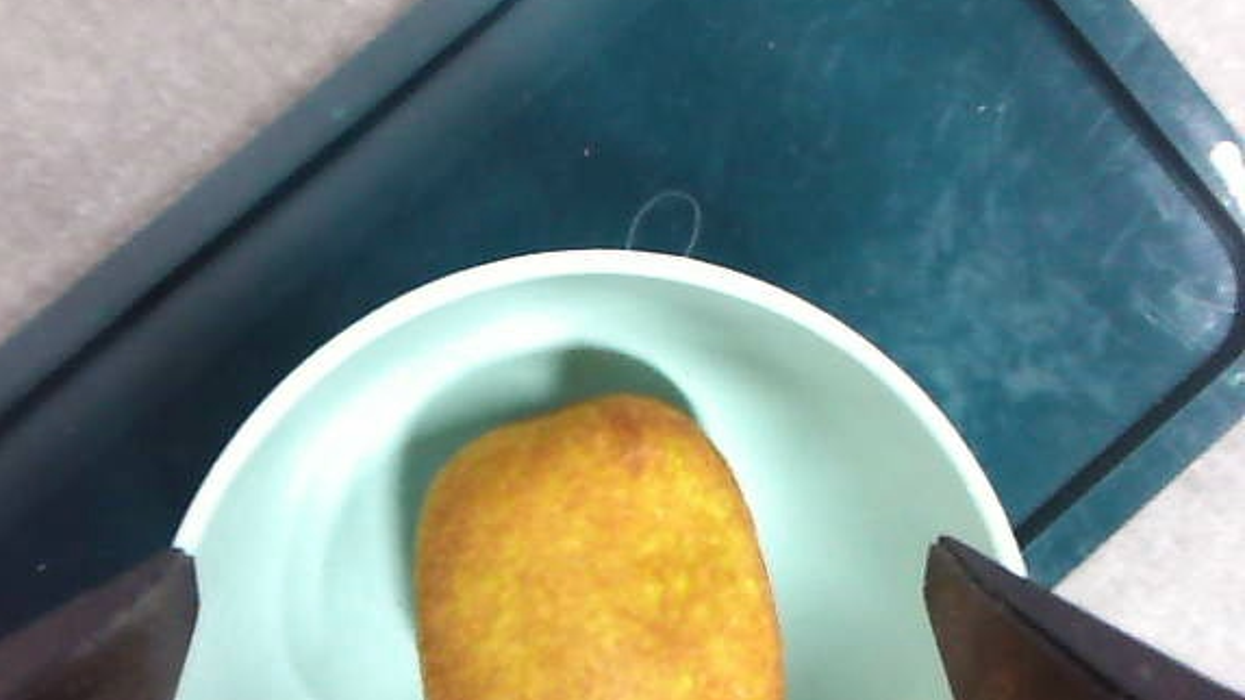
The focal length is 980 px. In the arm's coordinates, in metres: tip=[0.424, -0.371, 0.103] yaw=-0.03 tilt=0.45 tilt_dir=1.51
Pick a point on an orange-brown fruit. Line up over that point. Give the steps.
Orange-brown fruit: pixel (600, 616)
Where the gripper would land: (570, 546)
Gap right in the picture ≈ 0.004 m
Gap up in the picture ≈ -0.010 m
Picture right, in the arm's axes = (cos(yaw), sin(yaw)) = (cos(-0.03), sin(-0.03)) = (1.000, -0.030)
Picture up, in the arm's axes = (-sin(yaw), cos(yaw)) = (0.030, 1.000)
Move = gap right × picture right + gap up × picture up = 0.004 × (1.000, -0.030) + (-0.010) × (0.030, 1.000) = (0.004, -0.010) m
Goal = tip + move = (0.424, -0.371) + (0.004, -0.010) = (0.428, -0.381) m
Distance to move = √(0.004² + (-0.010)²) = 0.011 m
Already lined up (within 0.02 m)? 0.011 < 0.02, so yes
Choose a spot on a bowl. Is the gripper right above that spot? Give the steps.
Bowl: pixel (290, 529)
Where the gripper would land: (570, 546)
Gap right in the picture ≈ -0.047 m
Gap up in the picture ≈ 0.001 m
Picture right, in the arm's axes = (cos(yaw), sin(yaw)) = (cos(-0.03), sin(-0.03)) = (1.000, -0.030)
Picture up, in the arm's axes = (-sin(yaw), cos(yaw)) = (0.030, 1.000)
Move = gap right × picture right + gap up × picture up = -0.047 × (1.000, -0.030) + 0.001 × (0.030, 1.000) = (-0.047, 0.002) m
Goal = tip + move = (0.424, -0.371) + (-0.047, 0.002) = (0.377, -0.369) m
Distance to move = √((-0.047)² + 0.002²) = 0.047 m
Lined up (within 0.02 m)? 0.047 ≥ 0.02, so no
